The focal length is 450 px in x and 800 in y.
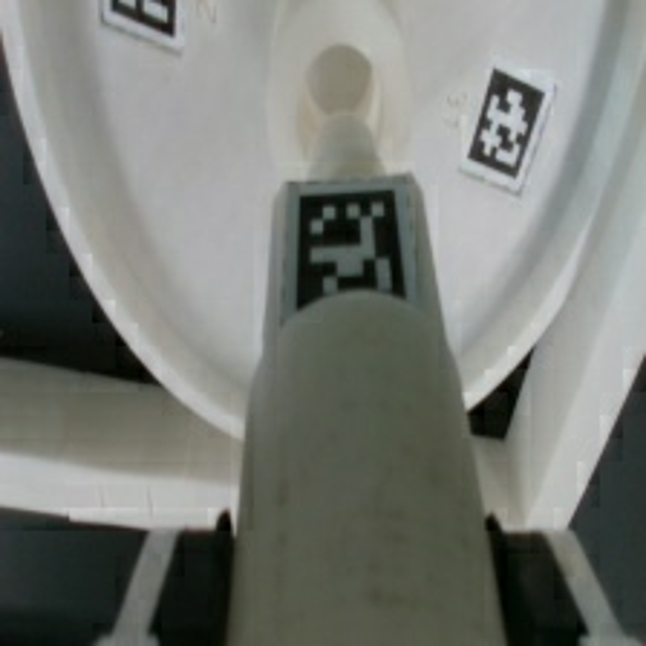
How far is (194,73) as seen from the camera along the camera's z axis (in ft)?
0.506

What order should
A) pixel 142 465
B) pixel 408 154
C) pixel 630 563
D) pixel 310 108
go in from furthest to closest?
pixel 630 563 → pixel 142 465 → pixel 408 154 → pixel 310 108

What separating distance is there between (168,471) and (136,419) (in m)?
0.021

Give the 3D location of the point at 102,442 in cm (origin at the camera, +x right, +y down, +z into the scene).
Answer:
(-9.7, 3.0, 19.7)

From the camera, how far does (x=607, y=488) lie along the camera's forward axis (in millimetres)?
243

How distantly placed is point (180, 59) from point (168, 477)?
0.100 meters

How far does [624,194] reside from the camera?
156mm

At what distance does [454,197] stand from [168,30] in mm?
107

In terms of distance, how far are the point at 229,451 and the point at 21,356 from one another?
9.4 cm

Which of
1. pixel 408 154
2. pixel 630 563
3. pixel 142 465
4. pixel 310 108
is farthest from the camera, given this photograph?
pixel 630 563

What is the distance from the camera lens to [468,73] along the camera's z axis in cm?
15.6

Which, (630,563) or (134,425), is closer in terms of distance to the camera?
(134,425)

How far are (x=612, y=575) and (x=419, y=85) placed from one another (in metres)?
0.225

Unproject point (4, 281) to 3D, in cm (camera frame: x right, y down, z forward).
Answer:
(-13.3, -0.9, 18.7)

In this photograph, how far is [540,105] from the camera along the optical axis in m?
0.161

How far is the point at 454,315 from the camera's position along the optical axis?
0.637 ft

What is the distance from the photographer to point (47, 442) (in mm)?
192

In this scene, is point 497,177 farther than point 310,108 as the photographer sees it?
Yes

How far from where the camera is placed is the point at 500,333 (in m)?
0.189

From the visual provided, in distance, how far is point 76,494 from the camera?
7.57 inches

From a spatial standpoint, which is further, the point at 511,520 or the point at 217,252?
the point at 511,520

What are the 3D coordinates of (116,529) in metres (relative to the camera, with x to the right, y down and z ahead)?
(-0.116, 0.065, 0.251)

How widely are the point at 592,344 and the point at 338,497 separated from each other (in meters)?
0.143
